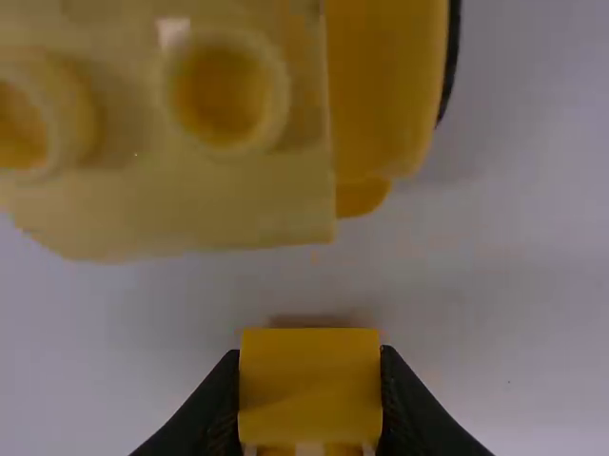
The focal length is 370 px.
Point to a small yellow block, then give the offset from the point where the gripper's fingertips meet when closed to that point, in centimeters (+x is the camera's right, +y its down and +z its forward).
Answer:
(309, 389), offset (0.0, -0.1, -1.5)

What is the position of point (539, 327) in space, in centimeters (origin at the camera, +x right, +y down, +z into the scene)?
(6.0, 2.4, 9.5)

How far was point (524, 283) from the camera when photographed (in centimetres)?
8.7

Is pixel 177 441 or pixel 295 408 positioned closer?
pixel 177 441

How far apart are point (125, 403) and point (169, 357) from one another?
0.087 feet

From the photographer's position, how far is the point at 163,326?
0.093 meters

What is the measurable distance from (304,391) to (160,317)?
40 mm

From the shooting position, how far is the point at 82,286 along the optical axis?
86mm

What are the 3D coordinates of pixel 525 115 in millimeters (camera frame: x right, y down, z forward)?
(40, -21, 67)

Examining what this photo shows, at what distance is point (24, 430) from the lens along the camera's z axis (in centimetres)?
11.7

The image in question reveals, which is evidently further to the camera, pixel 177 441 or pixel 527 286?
pixel 527 286

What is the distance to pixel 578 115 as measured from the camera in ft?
0.219

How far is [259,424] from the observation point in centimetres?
7.8

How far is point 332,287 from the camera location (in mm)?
87

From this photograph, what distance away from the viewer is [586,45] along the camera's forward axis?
61 mm

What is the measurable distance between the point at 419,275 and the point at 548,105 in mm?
42

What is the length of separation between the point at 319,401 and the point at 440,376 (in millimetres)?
43
